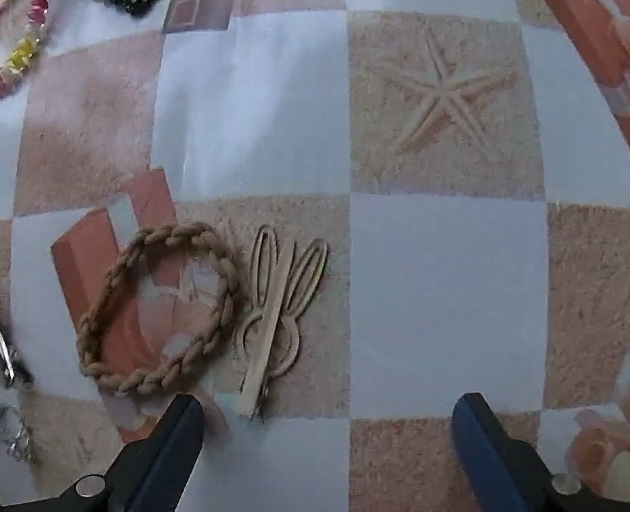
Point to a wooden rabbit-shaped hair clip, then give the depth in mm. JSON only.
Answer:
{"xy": [280, 309], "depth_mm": 123}

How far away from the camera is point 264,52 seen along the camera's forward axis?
0.422 feet

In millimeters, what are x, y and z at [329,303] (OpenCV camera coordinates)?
(4, 14, 122)

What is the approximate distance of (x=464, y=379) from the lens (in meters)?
0.117

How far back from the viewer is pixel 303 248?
12.4cm

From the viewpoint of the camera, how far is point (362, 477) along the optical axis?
0.118m

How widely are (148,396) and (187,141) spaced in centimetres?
8.4

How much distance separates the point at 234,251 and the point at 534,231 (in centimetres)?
9.3

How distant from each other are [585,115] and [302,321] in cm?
12.0

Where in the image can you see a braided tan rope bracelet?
(161, 309)

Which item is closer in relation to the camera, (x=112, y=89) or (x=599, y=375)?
(x=599, y=375)

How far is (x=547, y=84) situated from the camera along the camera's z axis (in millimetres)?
120

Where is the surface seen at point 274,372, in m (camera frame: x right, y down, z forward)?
(-0.012, 0.035, 0.122)

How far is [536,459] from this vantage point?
75 millimetres

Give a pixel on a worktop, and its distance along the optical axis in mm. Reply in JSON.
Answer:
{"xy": [447, 115], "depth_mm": 122}

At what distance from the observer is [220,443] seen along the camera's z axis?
122 mm

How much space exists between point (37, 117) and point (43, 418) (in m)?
0.118

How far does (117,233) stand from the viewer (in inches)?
5.08
